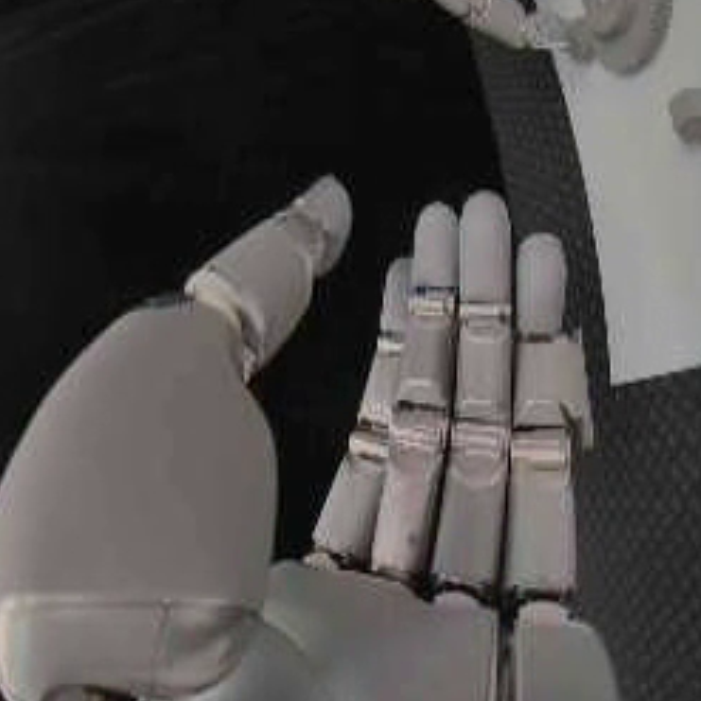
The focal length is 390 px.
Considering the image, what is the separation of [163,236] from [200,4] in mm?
563

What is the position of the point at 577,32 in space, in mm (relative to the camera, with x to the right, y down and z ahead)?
(131, -138, 168)

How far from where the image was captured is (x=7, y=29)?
85.8 centimetres

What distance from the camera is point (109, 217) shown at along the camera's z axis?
2.213 feet

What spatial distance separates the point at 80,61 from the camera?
78.8cm

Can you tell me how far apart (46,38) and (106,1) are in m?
0.234

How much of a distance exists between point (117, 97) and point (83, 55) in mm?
263

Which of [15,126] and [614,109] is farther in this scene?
[15,126]

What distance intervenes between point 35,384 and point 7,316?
18.0cm

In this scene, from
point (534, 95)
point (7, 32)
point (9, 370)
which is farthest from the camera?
point (7, 32)

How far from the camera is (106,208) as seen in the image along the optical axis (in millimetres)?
679

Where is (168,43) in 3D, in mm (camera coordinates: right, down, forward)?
(-432, -617, 767)

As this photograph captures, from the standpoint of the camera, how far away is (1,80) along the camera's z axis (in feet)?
2.627

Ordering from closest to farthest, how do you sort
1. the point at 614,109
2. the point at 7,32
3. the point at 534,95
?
the point at 614,109 < the point at 534,95 < the point at 7,32

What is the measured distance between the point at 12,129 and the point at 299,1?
0.857 meters

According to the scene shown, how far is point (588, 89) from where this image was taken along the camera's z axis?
0.194 m

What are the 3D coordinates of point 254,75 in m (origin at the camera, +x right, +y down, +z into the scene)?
(-0.191, -0.466, 0.713)

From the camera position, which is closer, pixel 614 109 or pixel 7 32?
pixel 614 109

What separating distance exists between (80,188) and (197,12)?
18.47 inches

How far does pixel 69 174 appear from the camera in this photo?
704 mm

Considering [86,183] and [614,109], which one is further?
[86,183]

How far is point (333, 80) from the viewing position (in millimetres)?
699

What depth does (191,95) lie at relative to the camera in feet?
2.370
